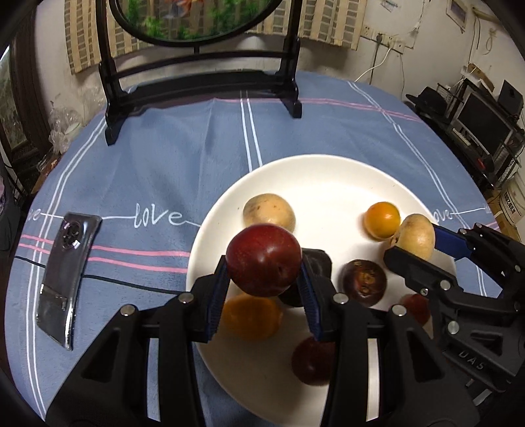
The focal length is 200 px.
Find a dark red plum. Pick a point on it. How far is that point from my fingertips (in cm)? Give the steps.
Where the fingertips would meet: pixel (261, 260), depth: about 13.1 cm
Dark red plum: pixel (263, 258), depth: about 9.3 cm
Forward = object depth - fingertip depth = 9.3 - 13.1 = -3.8 cm
Right of the fingertips: about 0.1 cm
Down from the fingertips: about -1.1 cm
Distance = sqrt(forward^2 + right^2 + down^2) = sqrt((-3.8)^2 + 0.1^2 + (-1.1)^2) = 4.0 cm
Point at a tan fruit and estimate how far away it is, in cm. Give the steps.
Position in the image: (269, 211)
Edges: (243, 208), (294, 214)
Size in the image = sqrt((294 - 243)^2 + (214 - 208)^2) = 51 px
Actual size: about 4.1 cm
Distance from the camera = focal length * actual size / size in the image = 200 * 4.1 / 51 = 16.1 cm
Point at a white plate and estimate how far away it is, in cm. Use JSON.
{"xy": [328, 173], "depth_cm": 20.6}
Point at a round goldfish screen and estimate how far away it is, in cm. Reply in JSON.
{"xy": [200, 89], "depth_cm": 31.0}
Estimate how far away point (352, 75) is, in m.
0.851
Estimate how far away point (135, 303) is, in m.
0.133
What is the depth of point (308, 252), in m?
0.146
